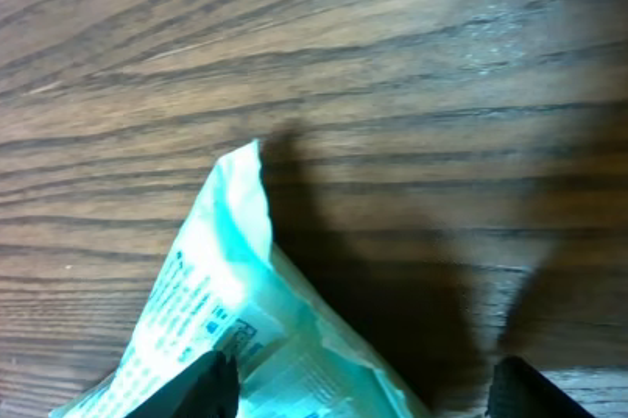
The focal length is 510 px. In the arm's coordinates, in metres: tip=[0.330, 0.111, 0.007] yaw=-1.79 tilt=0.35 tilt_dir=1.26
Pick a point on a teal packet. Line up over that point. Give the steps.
Teal packet: pixel (332, 417)
Spot straight below the gripper: (367, 379)
Error right in the image ≈ -0.005 m
Error up in the image ≈ -0.006 m
Image right, in the arm's axes = (cos(yaw), sin(yaw)) = (cos(-1.79), sin(-1.79)) = (-0.217, -0.976)
Image up, in the arm's axes = (-sin(yaw), cos(yaw)) = (0.976, -0.217)
Move = error right × image right + error up × image up = -0.005 × (-0.217, -0.976) + (-0.006) × (0.976, -0.217) = (-0.005, 0.006) m
Target = tip + move = (0.330, 0.111) + (-0.005, 0.006) = (0.325, 0.117) m
Distance to move = √((-0.005)² + 0.006²) = 0.008 m
Lined up before the move (within 0.02 m)? 0.008 < 0.02, so yes
